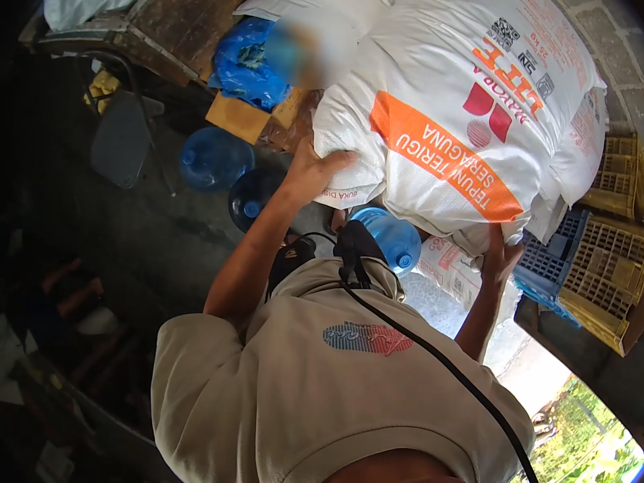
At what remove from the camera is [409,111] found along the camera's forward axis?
0.789ft

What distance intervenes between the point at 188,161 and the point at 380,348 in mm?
786

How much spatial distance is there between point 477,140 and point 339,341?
289mm

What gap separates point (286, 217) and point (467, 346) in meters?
0.360

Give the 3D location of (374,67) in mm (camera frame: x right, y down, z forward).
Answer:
(60, -203, 232)

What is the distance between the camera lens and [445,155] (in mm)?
268

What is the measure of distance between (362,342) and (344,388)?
0.060m

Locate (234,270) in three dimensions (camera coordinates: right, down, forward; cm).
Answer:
(-11.6, 3.8, 31.4)

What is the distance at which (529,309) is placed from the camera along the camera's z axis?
1.322 m

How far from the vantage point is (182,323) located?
25.4 centimetres

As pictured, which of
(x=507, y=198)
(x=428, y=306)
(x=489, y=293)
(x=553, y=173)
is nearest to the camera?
(x=507, y=198)

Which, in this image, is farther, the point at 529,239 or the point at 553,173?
the point at 529,239

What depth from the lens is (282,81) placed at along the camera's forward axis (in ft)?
2.141

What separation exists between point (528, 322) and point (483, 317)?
5.371 feet

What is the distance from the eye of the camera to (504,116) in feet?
0.784

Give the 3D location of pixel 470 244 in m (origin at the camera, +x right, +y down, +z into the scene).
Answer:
(0.238, 0.003, 0.348)

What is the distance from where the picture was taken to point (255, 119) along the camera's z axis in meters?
0.777

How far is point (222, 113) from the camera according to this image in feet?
2.528

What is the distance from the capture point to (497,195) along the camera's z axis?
0.287 m

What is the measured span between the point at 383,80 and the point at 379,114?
0.145ft

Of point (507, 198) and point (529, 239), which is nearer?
point (507, 198)

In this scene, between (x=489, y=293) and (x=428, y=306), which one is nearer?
(x=489, y=293)

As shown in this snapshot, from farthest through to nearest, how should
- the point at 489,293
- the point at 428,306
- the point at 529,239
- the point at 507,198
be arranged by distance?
1. the point at 428,306
2. the point at 529,239
3. the point at 489,293
4. the point at 507,198
